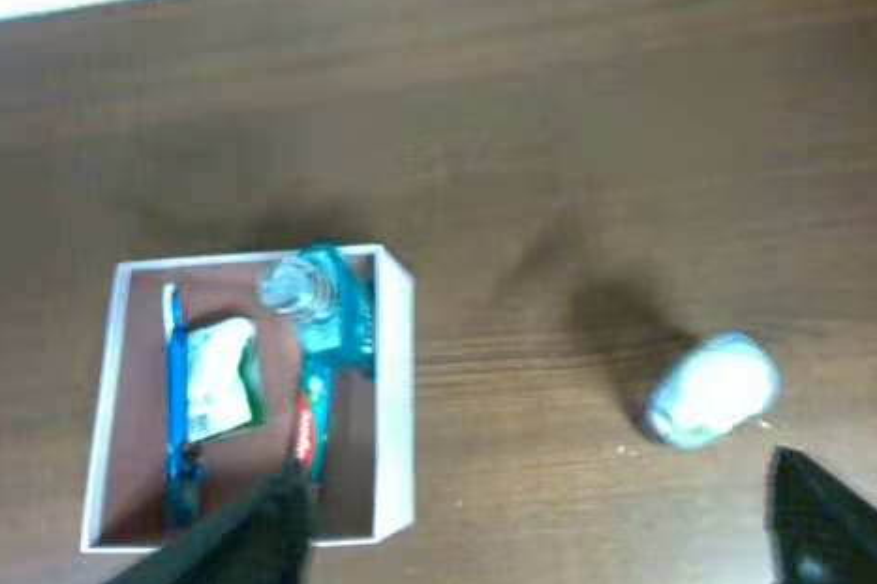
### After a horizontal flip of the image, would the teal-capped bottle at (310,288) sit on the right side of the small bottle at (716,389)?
Yes

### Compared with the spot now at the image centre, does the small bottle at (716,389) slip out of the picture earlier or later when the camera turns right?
Later

